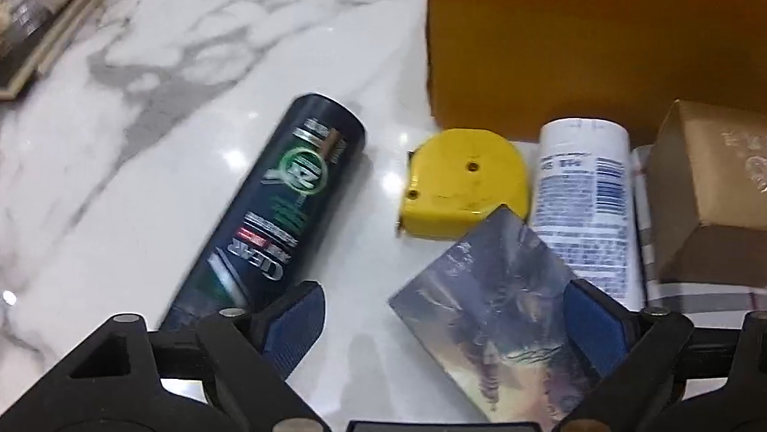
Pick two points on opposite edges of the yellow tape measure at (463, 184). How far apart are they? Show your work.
True size ≈ 5.2 cm
Opposite edges: (405, 181), (530, 188)
Size in pixels = √((530 − 405)² + (188 − 181)²) = 125 px
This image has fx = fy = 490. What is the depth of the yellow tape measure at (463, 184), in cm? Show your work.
Depth = focal length × true size ÷ size in pixels = 490 × 5.2 ÷ 125 = 20.4 cm
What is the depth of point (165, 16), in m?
0.32
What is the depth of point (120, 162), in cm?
23.9
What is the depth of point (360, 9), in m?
0.31
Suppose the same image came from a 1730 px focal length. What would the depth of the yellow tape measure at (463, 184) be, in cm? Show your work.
Depth = focal length × true size ÷ size in pixels = 1730 × 5.2 ÷ 125 = 72.0 cm
